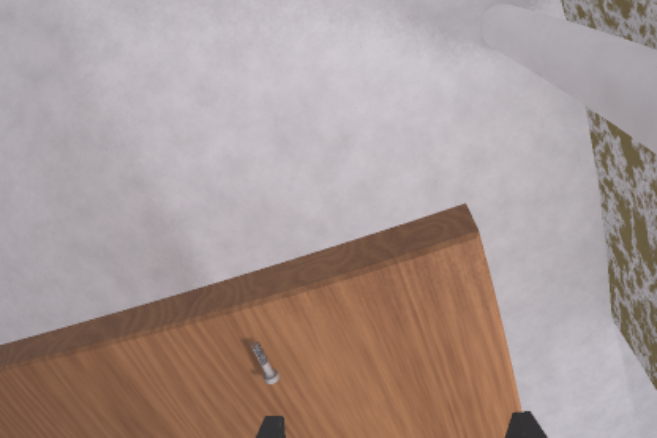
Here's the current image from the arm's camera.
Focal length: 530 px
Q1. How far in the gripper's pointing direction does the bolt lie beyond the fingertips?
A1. 3.1 in or so.

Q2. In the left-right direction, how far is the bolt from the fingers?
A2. 2.0 in to the left, more or less.

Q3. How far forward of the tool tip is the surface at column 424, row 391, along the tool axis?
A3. 3.3 in more.

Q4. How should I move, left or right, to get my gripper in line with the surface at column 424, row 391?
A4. Hmm, right.

